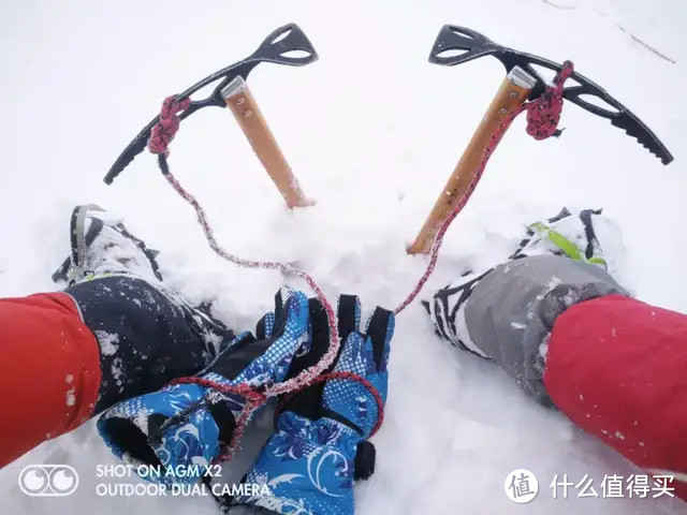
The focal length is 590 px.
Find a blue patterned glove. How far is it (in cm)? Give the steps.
Position in the image: (205, 409)
Edge pixels: (126, 460), (308, 314)
Size in pixels = sqrt((308 - 126)^2 + (460 - 314)^2) = 233 px
True size ≈ 24.8 cm
Depth = focal length * true size / size in pixels = 590 * 24.8 / 233 = 62.8 cm
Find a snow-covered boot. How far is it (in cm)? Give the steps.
Position in the image: (528, 293)
Edge pixels: (459, 347), (612, 224)
Size in pixels = sqrt((612 - 459)^2 + (347 - 224)^2) = 196 px
True size ≈ 23.1 cm
Depth = focal length * true size / size in pixels = 590 * 23.1 / 196 = 69.5 cm
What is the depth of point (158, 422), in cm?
59.5
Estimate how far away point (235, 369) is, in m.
0.695
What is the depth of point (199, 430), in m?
0.615
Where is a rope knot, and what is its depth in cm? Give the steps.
Position in the image: (547, 107)
Edge pixels: (535, 138), (568, 61)
Size in pixels = sqrt((568 - 535)^2 + (138 - 61)^2) = 84 px
True size ≈ 9.3 cm
Depth = focal length * true size / size in pixels = 590 * 9.3 / 84 = 65.3 cm
